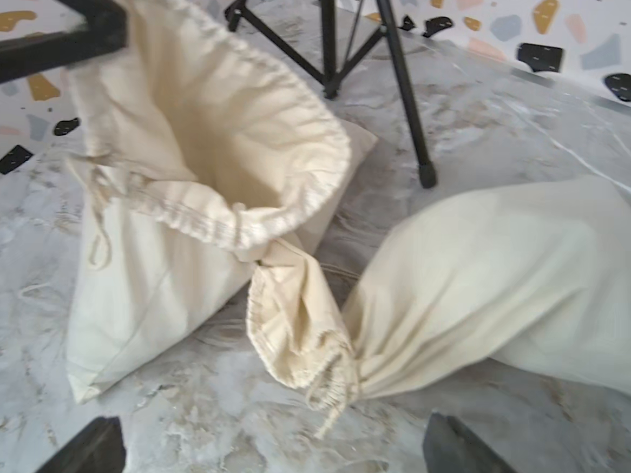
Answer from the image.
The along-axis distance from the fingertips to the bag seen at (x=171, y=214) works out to 10.1 cm.
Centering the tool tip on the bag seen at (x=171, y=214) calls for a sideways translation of 5.4 cm left.
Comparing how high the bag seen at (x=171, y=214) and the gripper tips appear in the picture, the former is higher.
